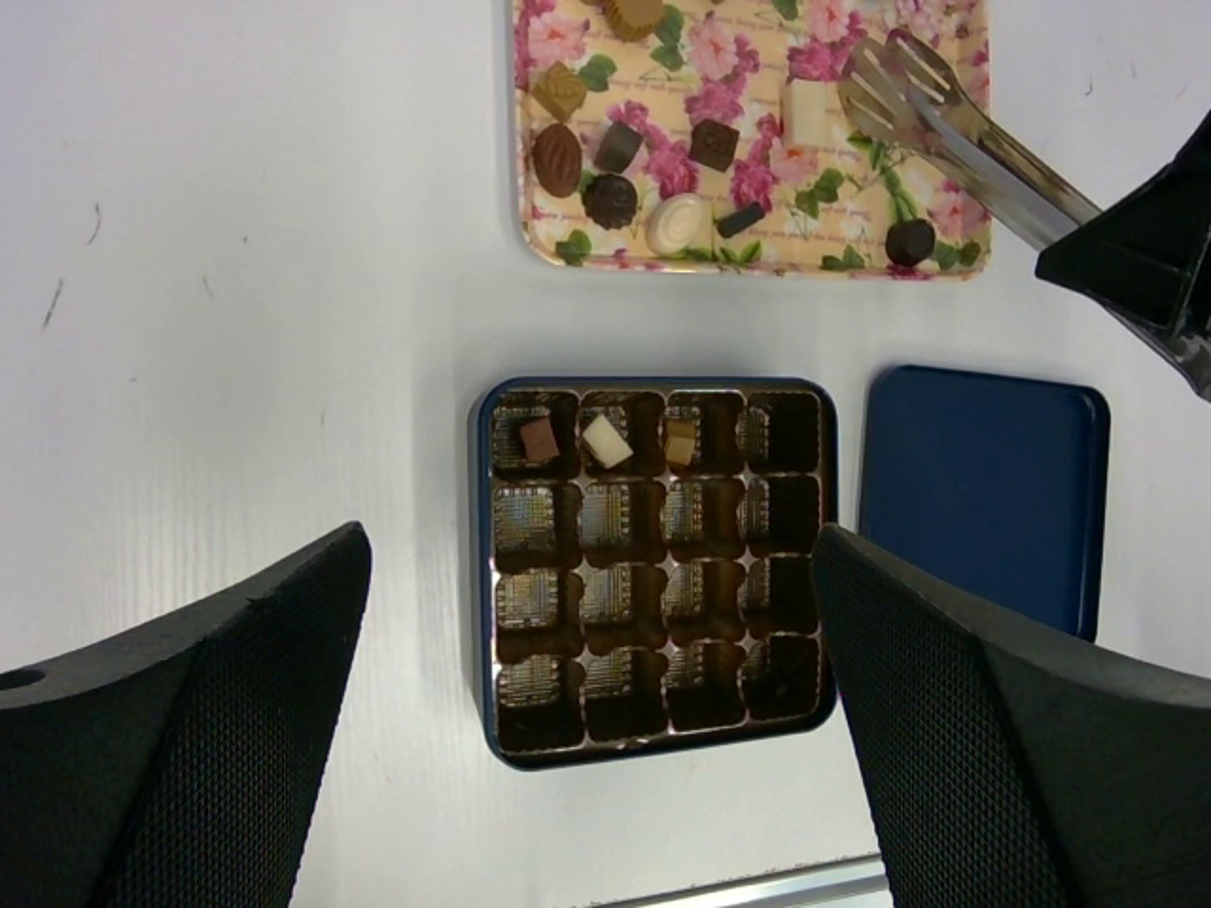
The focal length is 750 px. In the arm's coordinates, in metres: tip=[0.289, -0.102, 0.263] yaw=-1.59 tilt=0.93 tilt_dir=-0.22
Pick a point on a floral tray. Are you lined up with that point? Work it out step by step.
Floral tray: pixel (716, 61)
Spot straight below the gripper: (480, 510)
Error right in the image: about 0.134 m
Error up in the image: about 0.249 m
Image right, in the arm's axes = (cos(yaw), sin(yaw)) = (cos(-1.59), sin(-1.59)) = (-0.019, -1.000)
Image up, in the arm's axes = (-sin(yaw), cos(yaw)) = (1.000, -0.019)
Move = error right * image right + error up * image up = 0.134 * (-0.019, -1.000) + 0.249 * (1.000, -0.019) = (0.246, -0.139) m
New position = tip + move = (0.289, -0.102) + (0.246, -0.139) = (0.535, -0.241) m
Distance to move = sqrt(0.246^2 + (-0.139)^2) = 0.283 m
Lined up (within 0.02 m)? 0.283 >= 0.02, so no
